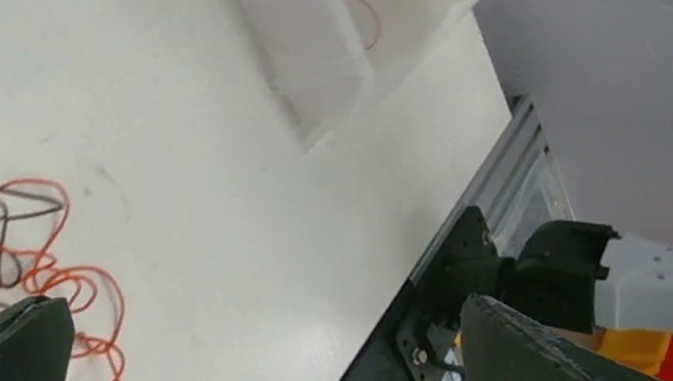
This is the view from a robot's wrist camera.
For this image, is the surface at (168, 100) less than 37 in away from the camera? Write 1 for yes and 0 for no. 1
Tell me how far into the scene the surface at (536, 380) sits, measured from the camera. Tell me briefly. About 4.3 in.
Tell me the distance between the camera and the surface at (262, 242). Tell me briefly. Roughly 18.7 in.
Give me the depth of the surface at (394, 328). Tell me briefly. Close to 23.1 in.
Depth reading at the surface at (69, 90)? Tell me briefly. It's 14.6 in away.
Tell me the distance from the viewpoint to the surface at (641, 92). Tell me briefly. It's about 31.4 in away.
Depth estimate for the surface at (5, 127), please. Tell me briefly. About 13.4 in from the camera.
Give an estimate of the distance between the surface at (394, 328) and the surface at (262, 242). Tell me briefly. About 6.7 in, straight-line.
